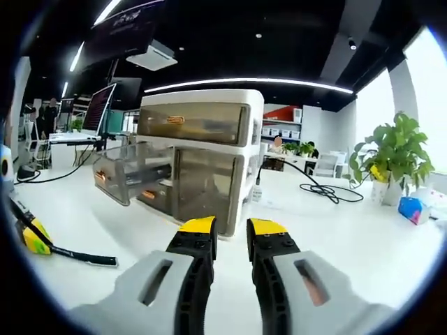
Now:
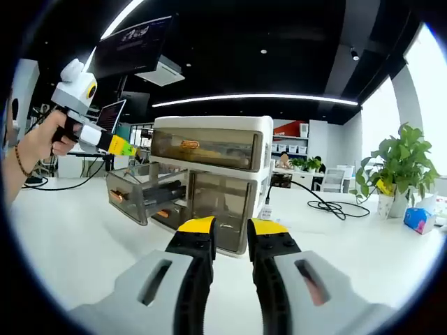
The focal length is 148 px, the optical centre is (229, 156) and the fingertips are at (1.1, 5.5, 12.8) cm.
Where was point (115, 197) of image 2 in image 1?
[99, 178]
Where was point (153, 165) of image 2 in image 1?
[139, 145]
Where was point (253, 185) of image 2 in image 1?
[240, 160]
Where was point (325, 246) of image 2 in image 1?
[317, 229]
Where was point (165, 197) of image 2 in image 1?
[151, 177]
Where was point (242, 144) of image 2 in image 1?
[229, 118]
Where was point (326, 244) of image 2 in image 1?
[319, 228]
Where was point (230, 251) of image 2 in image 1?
[219, 234]
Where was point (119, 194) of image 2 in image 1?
[102, 174]
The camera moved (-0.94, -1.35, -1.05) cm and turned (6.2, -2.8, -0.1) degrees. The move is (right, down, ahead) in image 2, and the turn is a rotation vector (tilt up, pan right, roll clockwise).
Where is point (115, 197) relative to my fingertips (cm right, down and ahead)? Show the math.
Match in image 1: (99, 178)
Lens distortion: too large to triangulate
Depth by eye ≈ 15.3 cm
Right of the camera ≈ -15.7 cm
Down from the camera ≈ 5.7 cm
From the fingertips = (right, down, depth) - fingertips = (-15.7, 5.7, 15.3) - (1.1, 5.5, 12.8) = (-16.8, 0.2, 2.5) cm
Would the fingertips close on that exact spot? no
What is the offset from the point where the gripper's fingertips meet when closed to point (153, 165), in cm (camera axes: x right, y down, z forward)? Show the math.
Match in image 1: (139, 145)
Lens distortion: too large to triangulate
Depth by eye ≈ 27.6 cm
Right of the camera ≈ -15.7 cm
Down from the camera ≈ 1.8 cm
From the fingertips = (right, down, depth) - fingertips = (-15.7, 1.8, 27.6) - (1.1, 5.5, 12.8) = (-16.8, -3.7, 14.8) cm
Would the fingertips close on that exact spot? no
